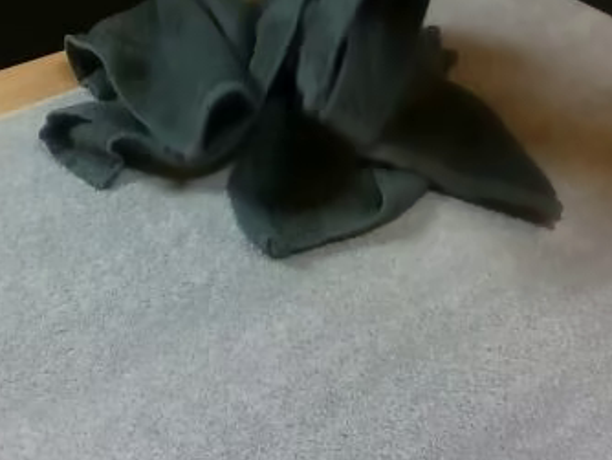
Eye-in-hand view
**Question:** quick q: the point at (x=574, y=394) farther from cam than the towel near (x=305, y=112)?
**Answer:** no

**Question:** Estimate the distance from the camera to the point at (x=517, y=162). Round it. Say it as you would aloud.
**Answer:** sixty-five centimetres

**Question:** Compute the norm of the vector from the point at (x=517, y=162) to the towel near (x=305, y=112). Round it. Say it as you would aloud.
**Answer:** thirteen centimetres

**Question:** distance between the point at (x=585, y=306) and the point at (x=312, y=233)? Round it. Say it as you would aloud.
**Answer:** fifteen centimetres

